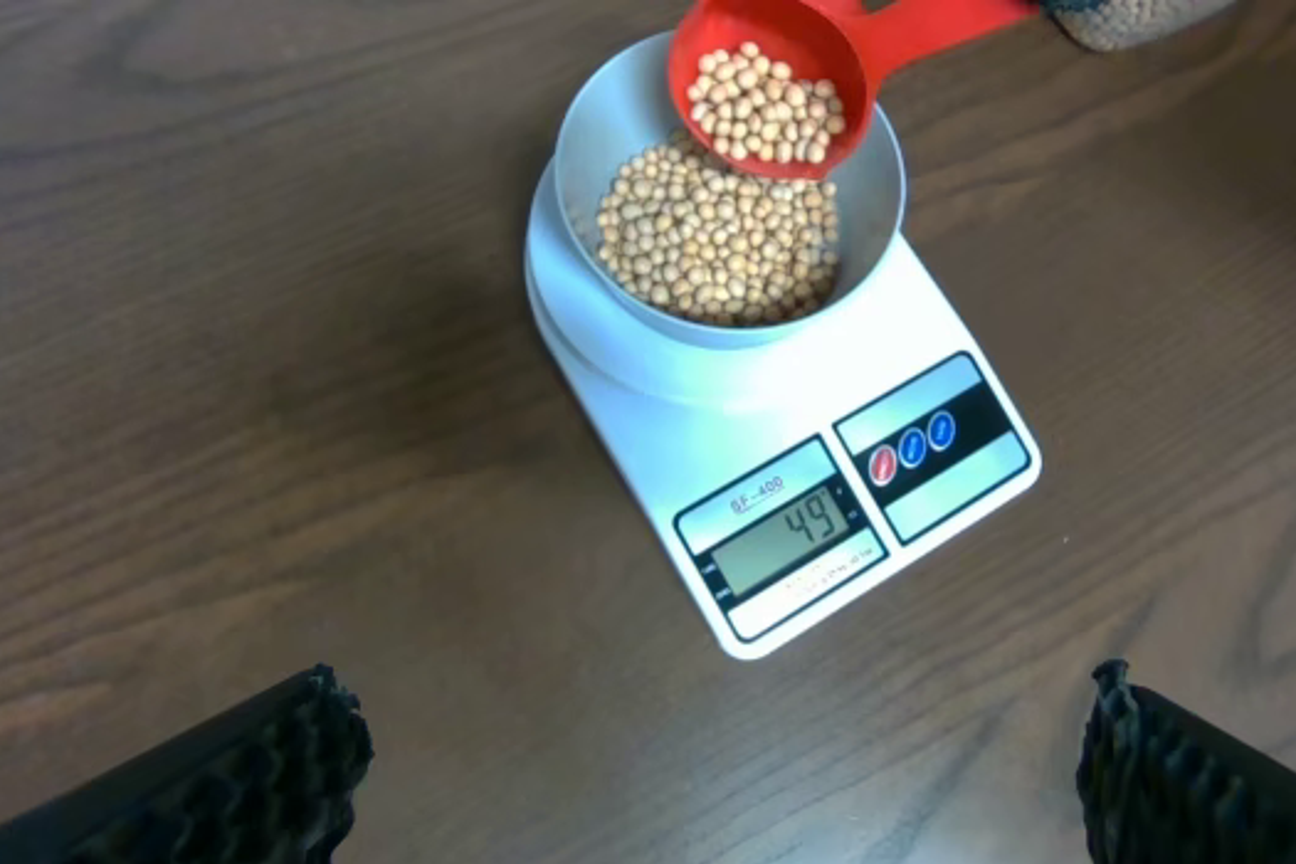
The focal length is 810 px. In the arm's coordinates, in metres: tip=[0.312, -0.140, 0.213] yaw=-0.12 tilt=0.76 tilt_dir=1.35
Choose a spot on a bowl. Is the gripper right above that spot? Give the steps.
Bowl: at (581, 149)
Spot straight below the gripper: (672, 704)
Error right in the picture ≈ -0.040 m
Error up in the picture ≈ 0.186 m
Picture right, in the arm's axes = (cos(yaw), sin(yaw)) = (cos(-0.12), sin(-0.12)) = (0.993, -0.120)
Picture up, in the arm's axes = (-sin(yaw), cos(yaw)) = (0.120, 0.993)
Move = error right · picture right + error up · picture up = -0.040 · (0.993, -0.120) + 0.186 · (0.120, 0.993) = (-0.017, 0.189) m
Target = tip + move = (0.312, -0.140) + (-0.017, 0.189) = (0.295, 0.049) m
Length of the move = √((-0.017)² + 0.189²) = 0.190 m
Lined up (within 0.02 m)? 0.190 ≥ 0.02, so no
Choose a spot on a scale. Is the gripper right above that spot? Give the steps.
Scale: at (672, 433)
Spot straight below the gripper: (672, 704)
Error right in the picture ≈ -0.003 m
Error up in the picture ≈ 0.099 m
Picture right, in the arm's axes = (cos(yaw), sin(yaw)) = (cos(-0.12), sin(-0.12)) = (0.993, -0.120)
Picture up, in the arm's axes = (-sin(yaw), cos(yaw)) = (0.120, 0.993)
Move = error right · picture right + error up · picture up = -0.003 · (0.993, -0.120) + 0.099 · (0.120, 0.993) = (0.009, 0.099) m
Target = tip + move = (0.312, -0.140) + (0.009, 0.099) = (0.321, -0.041) m
Length of the move = √(0.009² + 0.099²) = 0.099 m
Lined up (within 0.02 m)? 0.099 ≥ 0.02, so no
